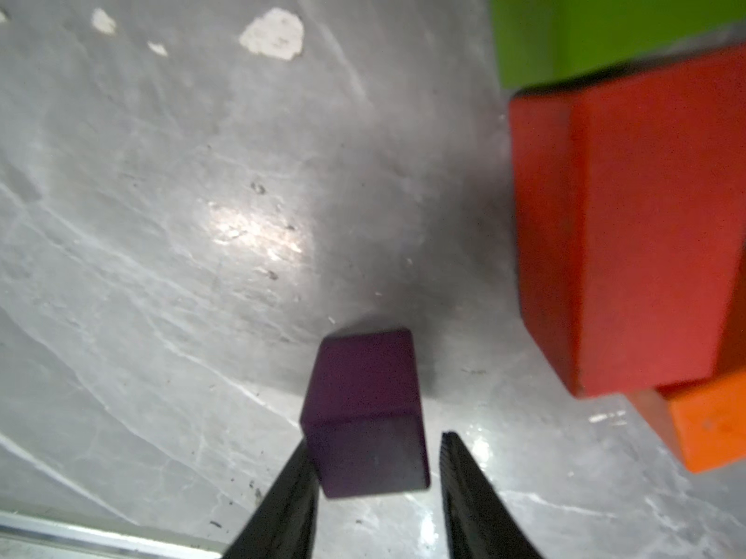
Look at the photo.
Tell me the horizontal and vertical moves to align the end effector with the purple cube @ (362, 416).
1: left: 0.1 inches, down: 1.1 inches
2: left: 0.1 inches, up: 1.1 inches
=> 2
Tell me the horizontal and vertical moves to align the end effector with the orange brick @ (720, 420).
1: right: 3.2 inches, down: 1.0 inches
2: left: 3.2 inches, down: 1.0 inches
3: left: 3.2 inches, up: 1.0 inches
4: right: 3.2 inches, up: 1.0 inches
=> 4
